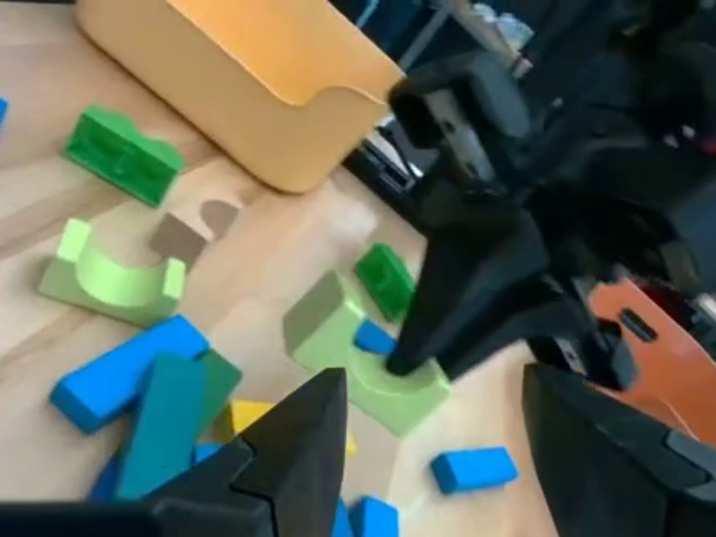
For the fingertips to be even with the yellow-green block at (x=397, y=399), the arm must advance eighty-two millimetres.
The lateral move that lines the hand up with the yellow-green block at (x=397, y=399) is three millimetres left.
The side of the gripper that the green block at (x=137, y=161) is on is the left.
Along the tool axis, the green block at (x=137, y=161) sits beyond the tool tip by two hundred forty millimetres.
